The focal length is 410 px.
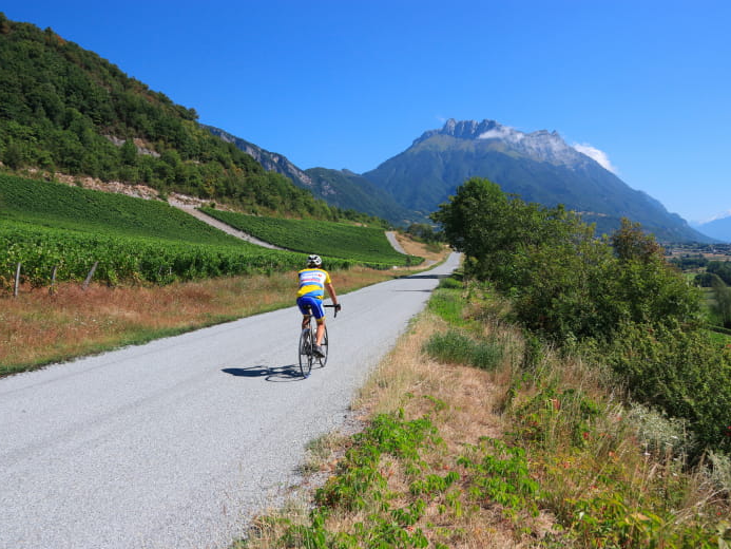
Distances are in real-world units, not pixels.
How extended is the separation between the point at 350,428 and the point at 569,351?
671 centimetres

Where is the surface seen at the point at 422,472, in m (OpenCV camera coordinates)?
(0.55, 1.89, 3.94)

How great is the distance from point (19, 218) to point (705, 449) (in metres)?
56.1

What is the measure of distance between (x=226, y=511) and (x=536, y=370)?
620 centimetres

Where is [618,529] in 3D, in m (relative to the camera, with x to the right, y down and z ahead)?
(1.83, 1.84, 2.97)

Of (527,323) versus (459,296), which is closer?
(527,323)

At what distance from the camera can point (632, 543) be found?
2926 millimetres

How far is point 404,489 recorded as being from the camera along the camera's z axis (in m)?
3.63

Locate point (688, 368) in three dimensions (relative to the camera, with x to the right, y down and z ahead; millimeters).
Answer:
(5406, 1582, 6892)

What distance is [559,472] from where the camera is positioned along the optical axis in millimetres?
3837

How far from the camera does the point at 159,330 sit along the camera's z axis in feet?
35.2

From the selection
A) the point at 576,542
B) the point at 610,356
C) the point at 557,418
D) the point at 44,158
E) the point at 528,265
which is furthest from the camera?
the point at 44,158

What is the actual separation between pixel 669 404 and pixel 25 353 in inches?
442

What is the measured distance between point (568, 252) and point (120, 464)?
14660 millimetres

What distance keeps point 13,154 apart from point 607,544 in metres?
82.3

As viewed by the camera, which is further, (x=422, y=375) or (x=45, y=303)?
(x=45, y=303)

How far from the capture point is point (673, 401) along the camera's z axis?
6388 millimetres

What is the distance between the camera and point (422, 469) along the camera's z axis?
3959 millimetres

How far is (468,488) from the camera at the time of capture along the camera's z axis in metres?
3.76

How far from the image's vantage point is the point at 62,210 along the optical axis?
54.3 metres

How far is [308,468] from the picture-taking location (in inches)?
162

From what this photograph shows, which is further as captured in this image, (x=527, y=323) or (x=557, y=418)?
(x=527, y=323)

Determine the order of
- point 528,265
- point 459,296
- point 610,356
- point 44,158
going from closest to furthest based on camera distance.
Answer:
1. point 610,356
2. point 528,265
3. point 459,296
4. point 44,158
